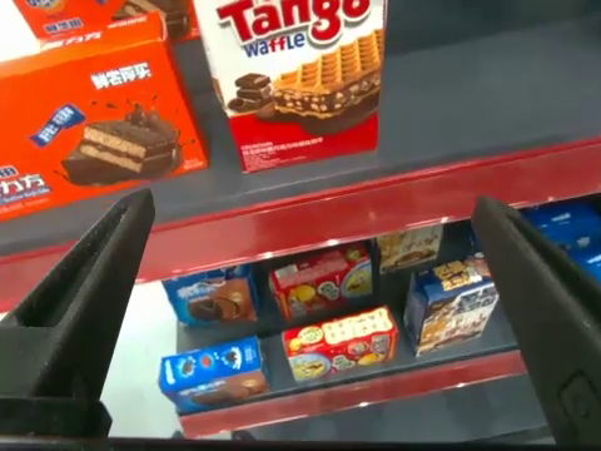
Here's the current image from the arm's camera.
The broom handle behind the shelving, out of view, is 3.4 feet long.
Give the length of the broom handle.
3.4 feet
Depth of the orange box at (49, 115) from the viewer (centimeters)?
24.2
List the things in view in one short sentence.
Red, orange and blue snack boxes sit on dark shelves with red edges, and two dark gripper fingers are at the sides.
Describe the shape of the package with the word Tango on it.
rectangular box
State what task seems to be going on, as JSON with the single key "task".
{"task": "picking or placing snack boxes on store shelves"}
